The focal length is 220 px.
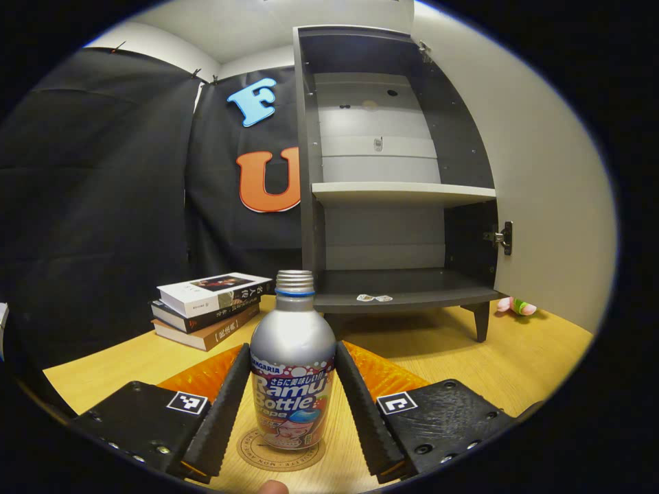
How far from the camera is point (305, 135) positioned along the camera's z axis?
0.31 meters

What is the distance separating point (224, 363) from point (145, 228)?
79.9cm

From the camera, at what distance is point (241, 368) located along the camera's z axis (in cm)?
10.1

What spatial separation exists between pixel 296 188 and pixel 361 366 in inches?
28.05

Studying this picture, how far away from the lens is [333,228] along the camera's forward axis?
57.3 cm

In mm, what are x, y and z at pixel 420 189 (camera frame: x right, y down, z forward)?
(142, -98, 308)

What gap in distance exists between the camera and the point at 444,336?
1.364 feet

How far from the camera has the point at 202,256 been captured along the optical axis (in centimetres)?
81.6

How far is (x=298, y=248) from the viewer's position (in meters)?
0.75

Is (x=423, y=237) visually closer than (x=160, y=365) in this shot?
No

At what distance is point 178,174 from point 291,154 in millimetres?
482

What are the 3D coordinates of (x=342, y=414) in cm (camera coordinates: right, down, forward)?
(2.8, 25.4, 21.5)

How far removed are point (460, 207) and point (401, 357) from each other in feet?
1.33

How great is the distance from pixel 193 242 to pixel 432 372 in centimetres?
94.5

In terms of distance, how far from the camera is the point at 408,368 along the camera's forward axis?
1.055ft

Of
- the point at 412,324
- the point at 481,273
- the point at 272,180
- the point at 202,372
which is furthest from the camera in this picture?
the point at 272,180

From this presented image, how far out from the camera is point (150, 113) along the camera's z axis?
516 millimetres

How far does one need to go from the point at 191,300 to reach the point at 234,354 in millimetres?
315

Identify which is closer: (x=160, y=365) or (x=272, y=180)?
(x=160, y=365)

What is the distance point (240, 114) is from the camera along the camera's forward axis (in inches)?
30.66

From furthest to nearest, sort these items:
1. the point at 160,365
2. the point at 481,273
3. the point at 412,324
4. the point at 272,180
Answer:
1. the point at 272,180
2. the point at 412,324
3. the point at 481,273
4. the point at 160,365

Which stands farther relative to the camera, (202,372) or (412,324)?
(412,324)

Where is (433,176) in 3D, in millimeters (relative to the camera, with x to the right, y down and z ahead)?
(307, -227, 558)
